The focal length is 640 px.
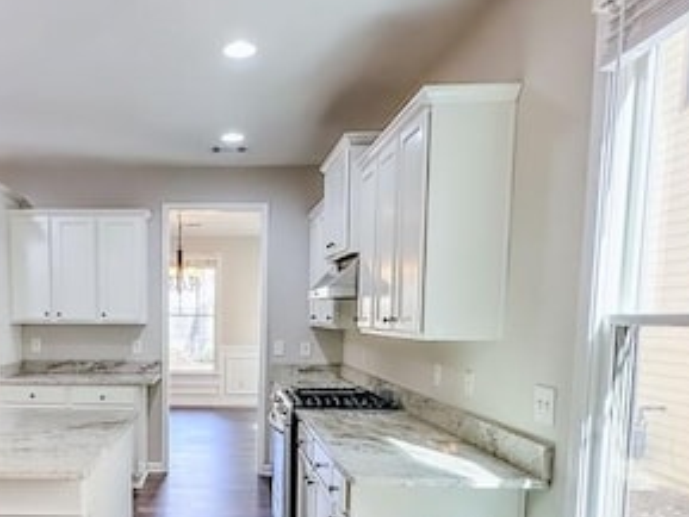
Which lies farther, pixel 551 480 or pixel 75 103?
pixel 75 103

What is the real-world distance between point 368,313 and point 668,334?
173cm

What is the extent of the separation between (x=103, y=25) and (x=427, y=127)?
1.47 meters

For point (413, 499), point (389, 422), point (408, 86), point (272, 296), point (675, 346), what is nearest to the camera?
point (675, 346)

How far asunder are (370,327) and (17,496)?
1.96 metres

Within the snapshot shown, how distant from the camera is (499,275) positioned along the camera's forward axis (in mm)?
2688

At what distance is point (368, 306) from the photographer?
3484mm

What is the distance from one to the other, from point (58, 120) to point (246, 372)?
250 inches

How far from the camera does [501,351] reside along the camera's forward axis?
2667mm

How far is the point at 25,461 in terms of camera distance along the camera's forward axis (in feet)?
6.76

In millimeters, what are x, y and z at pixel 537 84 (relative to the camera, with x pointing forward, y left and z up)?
(2589, -613, 562)

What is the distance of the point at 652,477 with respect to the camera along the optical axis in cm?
192

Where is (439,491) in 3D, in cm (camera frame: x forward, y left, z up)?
(232, -33, -84)

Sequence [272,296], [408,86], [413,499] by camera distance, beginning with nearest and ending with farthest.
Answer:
[413,499]
[408,86]
[272,296]

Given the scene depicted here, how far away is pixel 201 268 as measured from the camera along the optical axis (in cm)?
985

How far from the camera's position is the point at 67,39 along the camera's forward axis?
2980mm

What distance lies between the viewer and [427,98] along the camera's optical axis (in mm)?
2667

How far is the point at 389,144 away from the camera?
3139mm

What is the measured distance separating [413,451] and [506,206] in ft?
3.26

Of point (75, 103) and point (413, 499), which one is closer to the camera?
point (413, 499)

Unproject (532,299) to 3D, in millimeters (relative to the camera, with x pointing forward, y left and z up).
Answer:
(2467, -620, -167)

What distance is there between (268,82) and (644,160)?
2.16 meters

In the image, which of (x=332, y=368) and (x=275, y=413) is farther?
(x=332, y=368)
